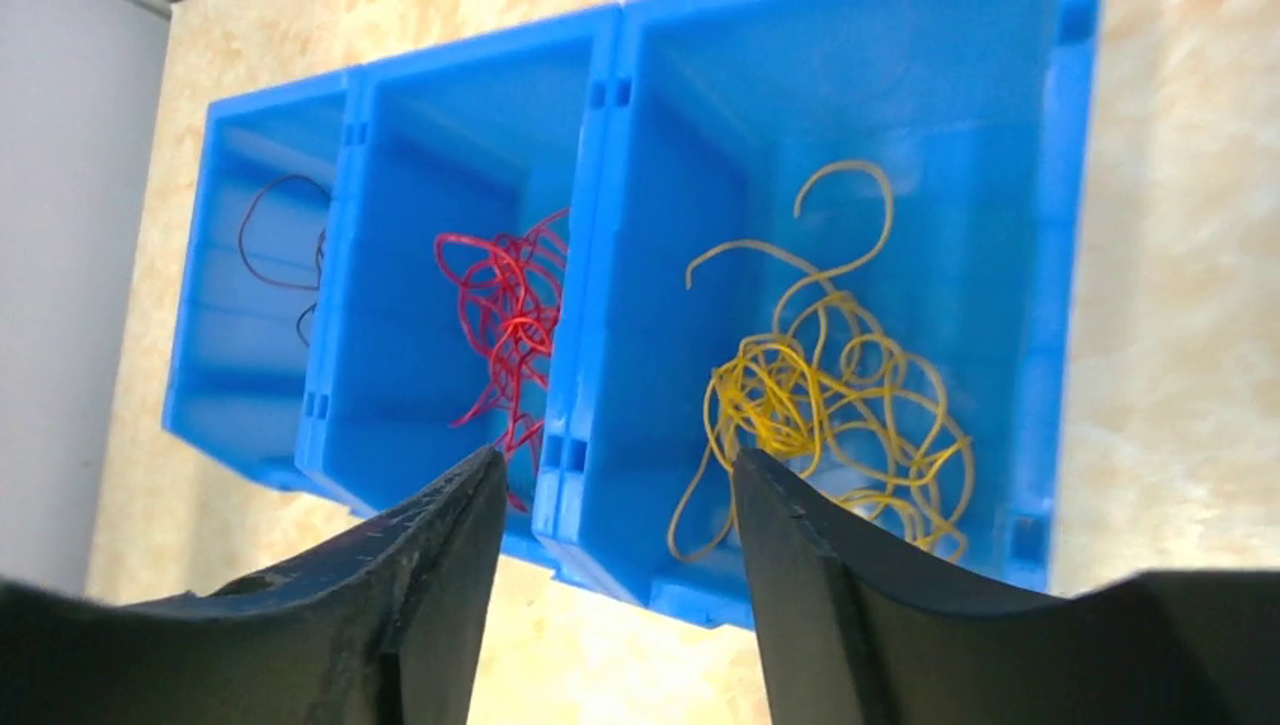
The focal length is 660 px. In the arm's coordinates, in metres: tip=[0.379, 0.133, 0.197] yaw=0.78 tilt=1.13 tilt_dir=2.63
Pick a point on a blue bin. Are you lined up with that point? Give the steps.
Blue bin: at (766, 86)
Where the gripper would land if it went straight down: (824, 473)
Offset right in the image ≈ 0.002 m
Offset up in the image ≈ 0.156 m
Image right, in the arm's axes = (cos(yaw), sin(yaw)) = (cos(0.78), sin(0.78)) = (0.711, 0.703)
Image up, in the arm's axes = (-sin(yaw), cos(yaw)) = (-0.703, 0.711)
Move = offset right · image right + offset up · image up = 0.002 · (0.711, 0.703) + 0.156 · (-0.703, 0.711) = (-0.108, 0.112) m
Target = tip + move = (0.379, 0.133) + (-0.108, 0.112) = (0.271, 0.245) m
Length of the move = √((-0.108)² + 0.112²) = 0.156 m
Lined up (within 0.02 m)? 0.156 ≥ 0.02, so no
